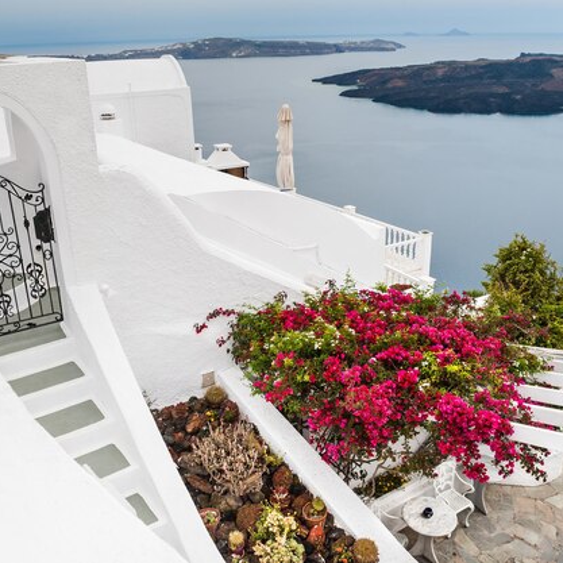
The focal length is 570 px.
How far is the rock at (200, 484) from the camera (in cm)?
601.6
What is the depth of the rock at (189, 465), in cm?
623.4
